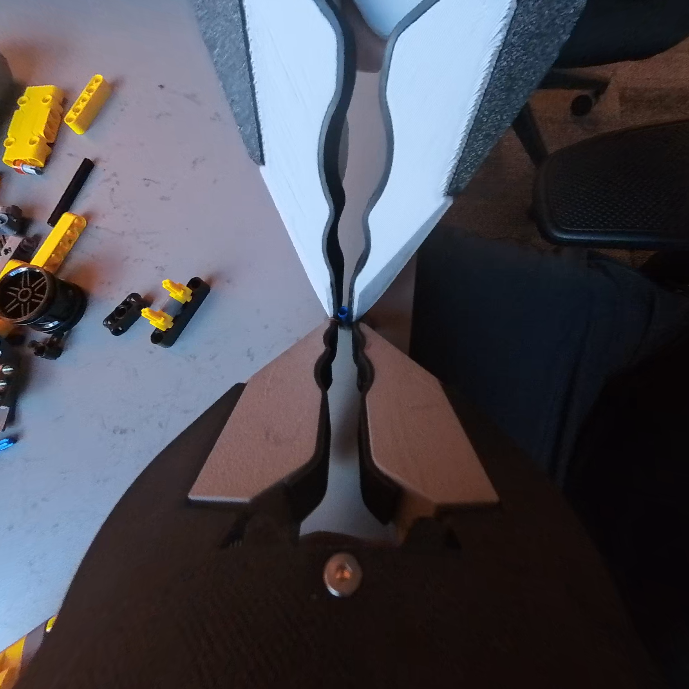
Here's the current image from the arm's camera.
1. The black spoked wheel located at column 25, row 298 — depth?
roughly 15.9 centimeters
2. The short yellow beam located at column 87, row 98 — depth?
roughly 20.5 centimeters
3. The short black connector located at column 124, row 314 — depth?
roughly 16.6 centimeters
4. The surface at column 452, row 431 — depth?
roughly 7.9 centimeters
5. The black rod located at column 71, row 192 — depth?
roughly 19.0 centimeters
6. The yellow block located at column 35, row 125 — depth?
roughly 20.1 centimeters
7. How distant is the black spoked wheel located at column 25, row 298 from the yellow block located at column 35, row 125?
roughly 12.4 centimeters
8. What's the depth to the tiny blue pin located at column 341, row 313?
roughly 14.2 centimeters
